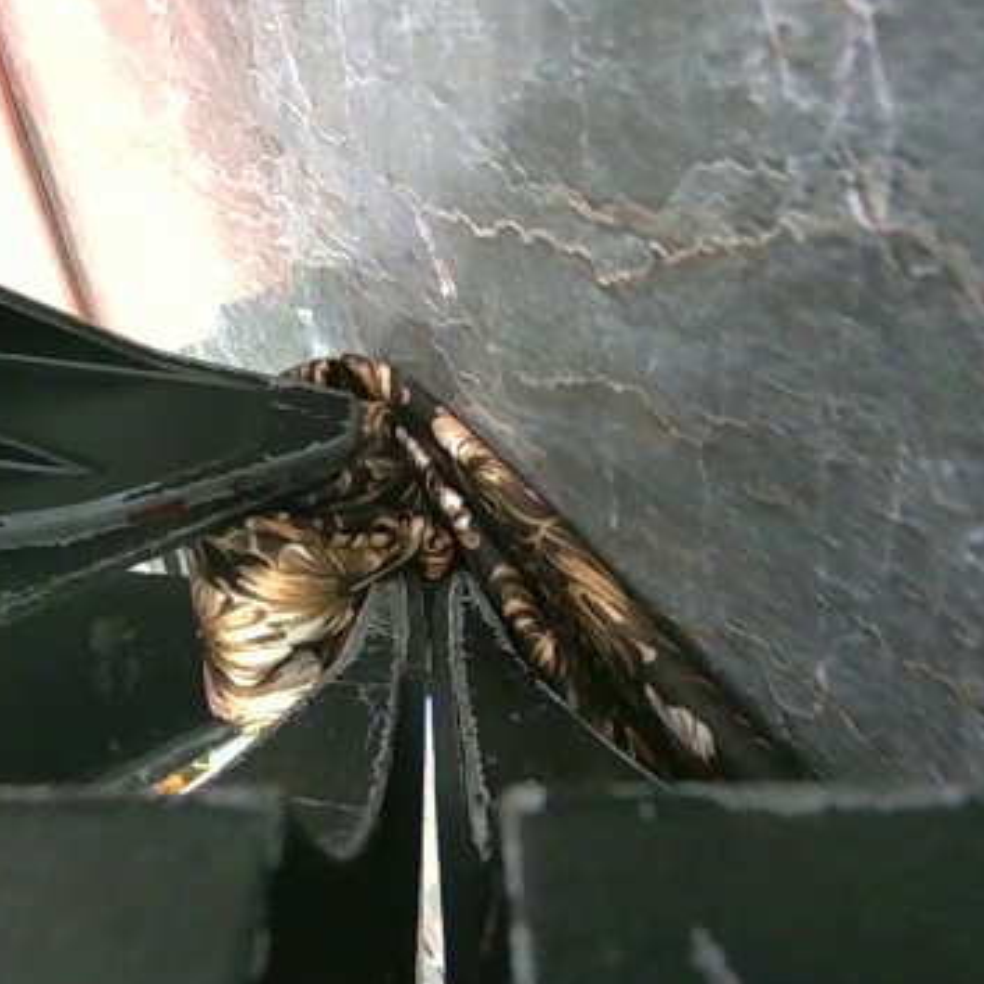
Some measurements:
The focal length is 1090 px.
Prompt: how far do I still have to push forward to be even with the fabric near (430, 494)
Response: 0.5 centimetres

